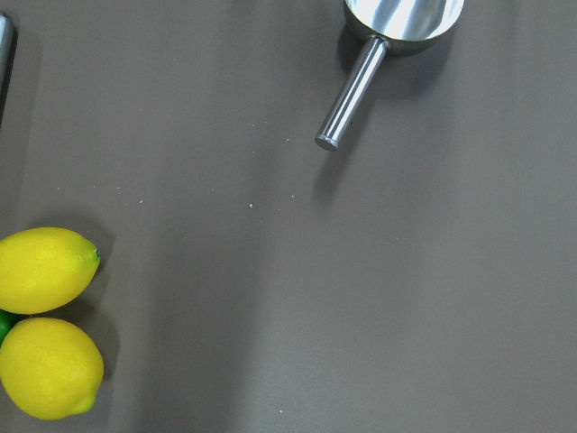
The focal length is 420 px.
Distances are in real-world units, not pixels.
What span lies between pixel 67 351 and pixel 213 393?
12.3 centimetres

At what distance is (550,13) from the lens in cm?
36.6

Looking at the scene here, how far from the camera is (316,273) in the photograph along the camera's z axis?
362mm

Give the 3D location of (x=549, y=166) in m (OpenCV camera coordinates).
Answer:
(0.224, -0.042, 0.358)

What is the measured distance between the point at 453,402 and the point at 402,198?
0.581 feet

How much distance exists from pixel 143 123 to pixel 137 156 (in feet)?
0.10

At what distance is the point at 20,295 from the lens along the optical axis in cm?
31.7

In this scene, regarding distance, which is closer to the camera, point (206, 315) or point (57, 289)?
point (57, 289)

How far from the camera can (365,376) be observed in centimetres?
35.5

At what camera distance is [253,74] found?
37.5cm

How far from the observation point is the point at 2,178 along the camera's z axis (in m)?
0.38

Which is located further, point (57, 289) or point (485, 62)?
point (485, 62)

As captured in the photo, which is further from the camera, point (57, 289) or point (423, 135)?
point (423, 135)

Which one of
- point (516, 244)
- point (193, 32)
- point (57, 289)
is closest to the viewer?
point (57, 289)

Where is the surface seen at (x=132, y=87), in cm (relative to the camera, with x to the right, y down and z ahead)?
(-14.2, -11.6, 37.8)

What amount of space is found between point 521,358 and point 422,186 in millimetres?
167

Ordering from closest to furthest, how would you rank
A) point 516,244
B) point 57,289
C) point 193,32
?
point 57,289
point 516,244
point 193,32

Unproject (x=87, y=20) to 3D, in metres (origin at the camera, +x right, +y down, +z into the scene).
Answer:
(-0.187, -0.180, 0.384)

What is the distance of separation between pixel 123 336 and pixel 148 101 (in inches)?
8.30

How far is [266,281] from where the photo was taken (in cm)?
36.3

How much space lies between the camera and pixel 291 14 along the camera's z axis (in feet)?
1.24

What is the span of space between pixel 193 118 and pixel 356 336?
0.24 metres

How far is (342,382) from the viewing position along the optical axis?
0.36 metres
